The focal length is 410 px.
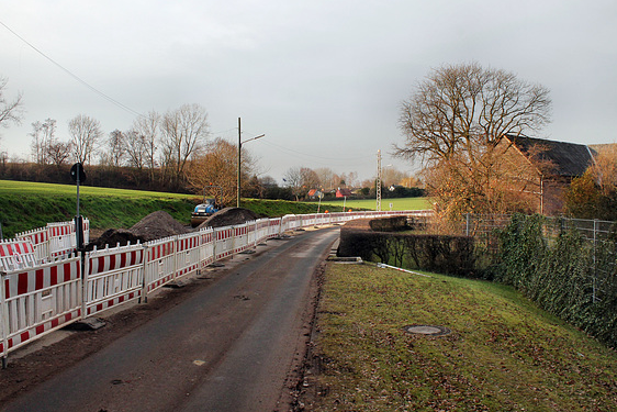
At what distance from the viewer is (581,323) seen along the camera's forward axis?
962 cm

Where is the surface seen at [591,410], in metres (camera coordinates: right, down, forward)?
(3.38, 2.44, 4.92)

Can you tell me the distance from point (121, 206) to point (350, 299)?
3450 centimetres

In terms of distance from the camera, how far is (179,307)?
951 centimetres

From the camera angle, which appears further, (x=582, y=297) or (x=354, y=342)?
(x=582, y=297)

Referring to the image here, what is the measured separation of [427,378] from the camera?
5442mm

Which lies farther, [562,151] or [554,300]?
[562,151]

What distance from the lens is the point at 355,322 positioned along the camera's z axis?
26.8 ft

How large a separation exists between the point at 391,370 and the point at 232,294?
236 inches

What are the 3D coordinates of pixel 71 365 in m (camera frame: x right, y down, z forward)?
(-3.35, 2.25, 5.94)

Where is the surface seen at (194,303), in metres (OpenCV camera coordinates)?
(-2.69, 2.31, 9.85)

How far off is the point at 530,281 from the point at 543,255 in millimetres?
1134

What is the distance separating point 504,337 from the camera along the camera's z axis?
752 cm

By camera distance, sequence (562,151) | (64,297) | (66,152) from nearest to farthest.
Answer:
1. (64,297)
2. (562,151)
3. (66,152)

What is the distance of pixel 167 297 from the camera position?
10.5 m

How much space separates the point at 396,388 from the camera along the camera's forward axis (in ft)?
16.8

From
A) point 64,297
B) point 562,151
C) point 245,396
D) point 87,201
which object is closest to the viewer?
point 245,396

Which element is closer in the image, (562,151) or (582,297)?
(582,297)

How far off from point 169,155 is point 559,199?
5887 cm

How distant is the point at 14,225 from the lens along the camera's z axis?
82.2 feet

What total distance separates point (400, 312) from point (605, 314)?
4.34 meters

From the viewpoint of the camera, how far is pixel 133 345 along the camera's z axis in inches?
269

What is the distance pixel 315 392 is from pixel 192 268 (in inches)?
365
